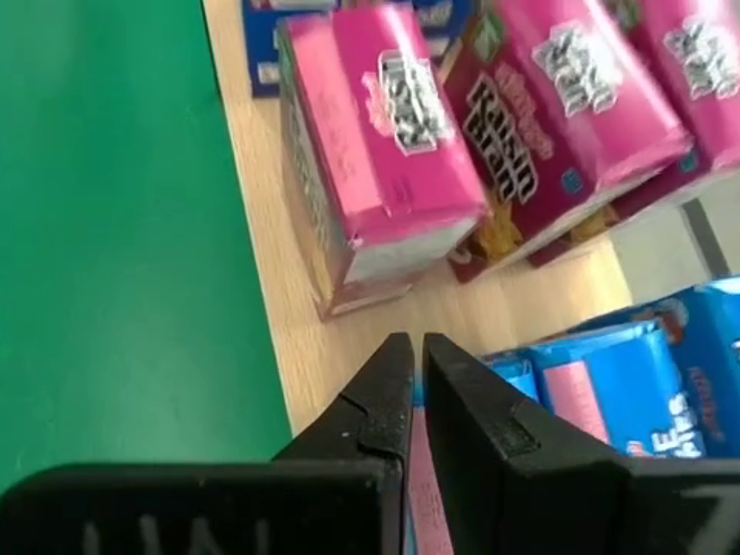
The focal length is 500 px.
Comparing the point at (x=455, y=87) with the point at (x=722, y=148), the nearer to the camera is the point at (x=722, y=148).
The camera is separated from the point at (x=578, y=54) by 154 mm.
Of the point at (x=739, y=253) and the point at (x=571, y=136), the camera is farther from the point at (x=739, y=253).
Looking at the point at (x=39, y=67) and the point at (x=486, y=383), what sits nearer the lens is the point at (x=486, y=383).
